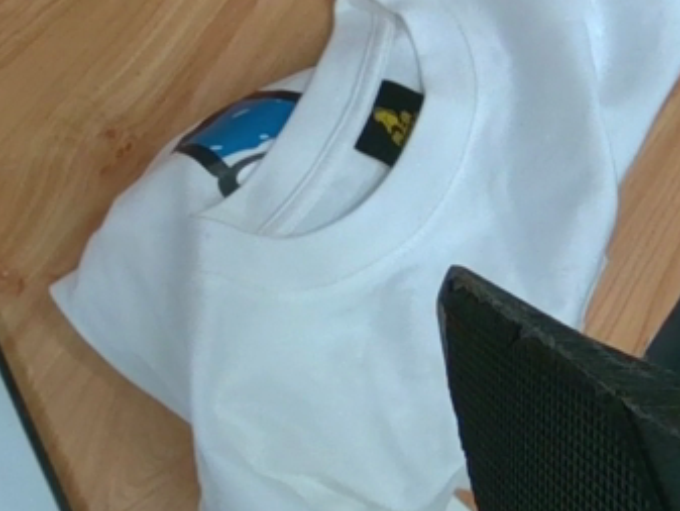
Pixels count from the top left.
| straight-line distance the surface at x=313, y=93 to the surface at x=485, y=164 (centimetres) | 8.4 |
| the surface at x=61, y=221 distance from lens (centimetres) | 42.6 |
| the surface at x=41, y=415 distance to camera (centimetres) | 42.0 |
| the surface at x=313, y=93 z-depth (centimetres) | 39.9 |
| depth reading for the surface at x=485, y=164 (centimetres) | 41.2 |
| the surface at x=495, y=194 z-depth (centimetres) | 41.0 |
| the surface at x=162, y=61 camera distance (centimetres) | 43.7 |
